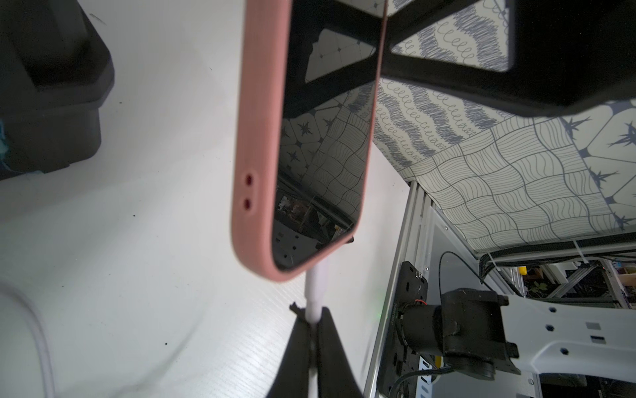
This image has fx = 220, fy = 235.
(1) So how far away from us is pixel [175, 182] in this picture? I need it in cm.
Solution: About 22.8 cm.
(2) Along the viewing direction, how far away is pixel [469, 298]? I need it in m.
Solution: About 0.261 m.
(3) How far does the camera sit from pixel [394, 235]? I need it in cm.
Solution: About 42.8 cm.
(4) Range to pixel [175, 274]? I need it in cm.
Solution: About 20.2 cm.
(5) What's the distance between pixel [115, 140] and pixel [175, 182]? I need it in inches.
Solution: About 2.4 in.
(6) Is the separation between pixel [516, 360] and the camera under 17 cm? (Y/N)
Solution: N.
